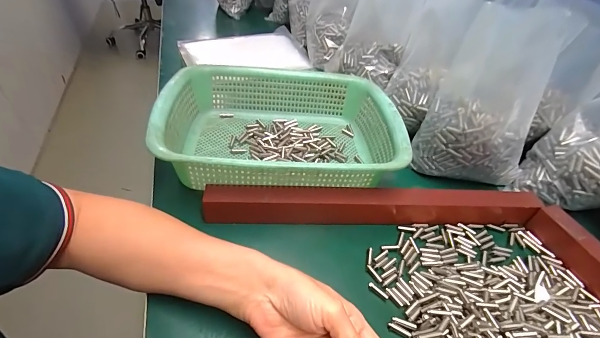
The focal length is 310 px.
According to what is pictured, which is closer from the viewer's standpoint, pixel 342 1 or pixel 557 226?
pixel 557 226

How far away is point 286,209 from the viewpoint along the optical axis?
346mm

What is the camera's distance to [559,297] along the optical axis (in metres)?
0.316

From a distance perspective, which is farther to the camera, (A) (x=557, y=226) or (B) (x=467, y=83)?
(B) (x=467, y=83)

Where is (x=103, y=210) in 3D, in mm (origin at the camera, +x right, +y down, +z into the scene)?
(-183, 38, 291)

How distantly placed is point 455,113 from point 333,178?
18.0 cm

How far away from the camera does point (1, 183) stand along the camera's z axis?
22.7 cm

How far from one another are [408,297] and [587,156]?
284 millimetres

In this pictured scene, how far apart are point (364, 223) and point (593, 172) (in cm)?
27.7

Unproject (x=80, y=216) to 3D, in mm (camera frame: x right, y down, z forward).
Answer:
(-199, 43, 283)

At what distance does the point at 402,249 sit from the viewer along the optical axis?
1.146 feet

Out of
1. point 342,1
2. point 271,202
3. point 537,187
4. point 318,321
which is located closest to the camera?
point 318,321

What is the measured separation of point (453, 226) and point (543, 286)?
0.101 metres

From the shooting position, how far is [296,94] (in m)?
0.495

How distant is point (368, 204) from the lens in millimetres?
349

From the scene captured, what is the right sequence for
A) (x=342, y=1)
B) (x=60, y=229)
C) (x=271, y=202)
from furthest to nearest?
(x=342, y=1)
(x=271, y=202)
(x=60, y=229)

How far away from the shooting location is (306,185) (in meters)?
0.362

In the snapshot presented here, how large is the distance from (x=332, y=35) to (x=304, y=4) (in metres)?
0.144

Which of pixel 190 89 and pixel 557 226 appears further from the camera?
pixel 190 89

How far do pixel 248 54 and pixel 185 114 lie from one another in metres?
0.313

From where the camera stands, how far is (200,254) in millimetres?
265

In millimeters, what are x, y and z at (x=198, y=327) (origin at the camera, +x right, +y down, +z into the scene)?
(-88, 137, 271)

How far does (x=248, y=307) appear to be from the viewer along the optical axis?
0.792ft
